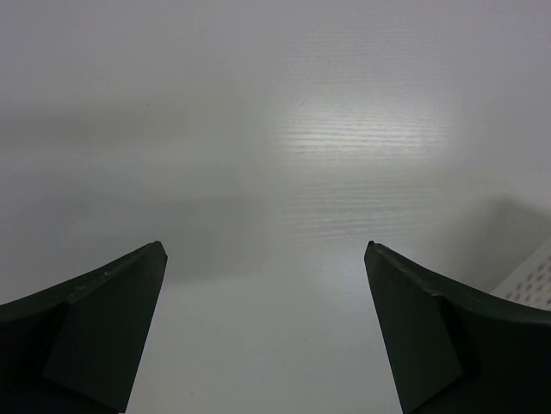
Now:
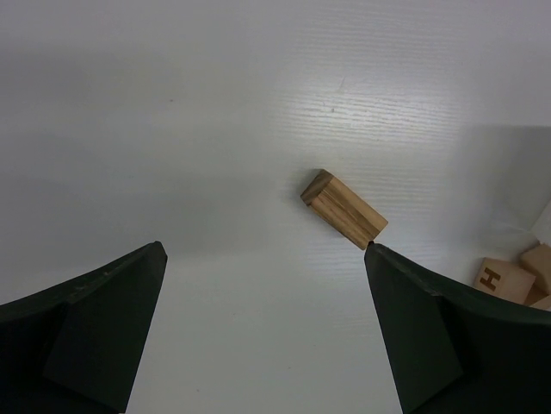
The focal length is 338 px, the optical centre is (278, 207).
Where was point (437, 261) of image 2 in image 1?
[421, 246]
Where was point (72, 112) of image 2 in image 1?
[57, 121]
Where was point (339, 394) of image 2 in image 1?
[338, 392]
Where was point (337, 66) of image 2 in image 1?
[302, 63]
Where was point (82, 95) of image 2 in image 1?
[65, 105]
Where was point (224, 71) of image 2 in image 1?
[196, 74]
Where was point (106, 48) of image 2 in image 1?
[86, 61]
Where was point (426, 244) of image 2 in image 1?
[407, 229]
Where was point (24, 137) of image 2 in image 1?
[13, 147]
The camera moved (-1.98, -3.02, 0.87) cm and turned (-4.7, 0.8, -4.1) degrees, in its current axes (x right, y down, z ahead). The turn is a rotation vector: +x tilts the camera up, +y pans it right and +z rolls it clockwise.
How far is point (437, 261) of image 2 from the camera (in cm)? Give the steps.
Match in image 1: (421, 246)
Lens distortion: small
With the camera's turn undone = (421, 246) rotated by (4.7, -0.8, 4.1) degrees = (412, 228)
Parallax in y = 228 - 261 = -33 px
Pixels from centre = 228 - 207 = 21 px
Depth = (focal length · move down - pixels from centre · move ahead) / parallax = (338 · (-3.02) - 21 · 0.87) / (-33) = (-1020.76 - 18.27) / (-33) = -1039.03 / (-33) = 31.5 cm
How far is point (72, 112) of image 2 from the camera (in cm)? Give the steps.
Match in image 1: (57, 121)
Lens distortion: small
With the camera's turn undone = (57, 121) rotated by (4.7, -0.8, 4.1) degrees = (52, 73)
Parallax in y = 73 - 112 = -39 px
Pixels from centre = 73 - 207 = -134 px
Depth = (focal length · move down - pixels from centre · move ahead) / parallax = (338 · (-3.02) - (-134) · 0.87) / (-39) = (-1020.76 - (-116.58)) / (-39) = -904.18 / (-39) = 23.2 cm
